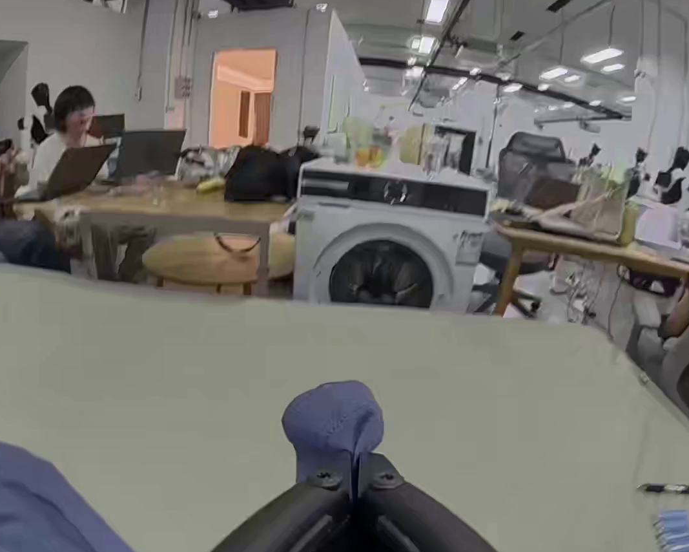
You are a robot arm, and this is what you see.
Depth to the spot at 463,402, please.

The camera is 54.1 centimetres from the spot at 463,402.

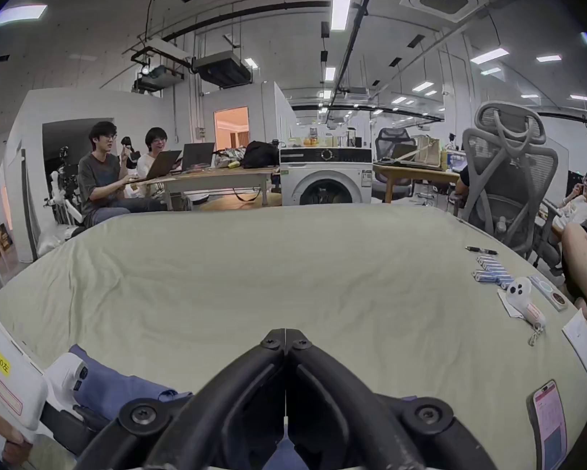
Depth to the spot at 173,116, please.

The camera is 478.3 centimetres from the spot at 173,116.

